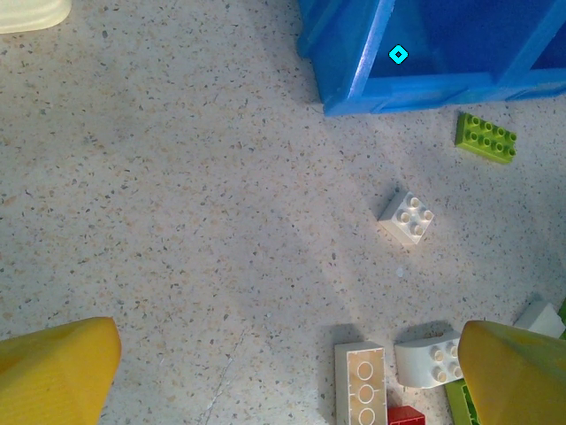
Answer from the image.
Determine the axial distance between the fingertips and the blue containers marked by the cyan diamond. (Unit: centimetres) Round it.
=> The blue containers marked by the cyan diamond: 28 cm.
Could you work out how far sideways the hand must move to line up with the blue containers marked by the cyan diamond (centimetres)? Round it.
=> That's 10 cm right.
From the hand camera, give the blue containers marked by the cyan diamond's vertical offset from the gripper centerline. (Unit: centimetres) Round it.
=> That's 6 cm up, gripper frame.
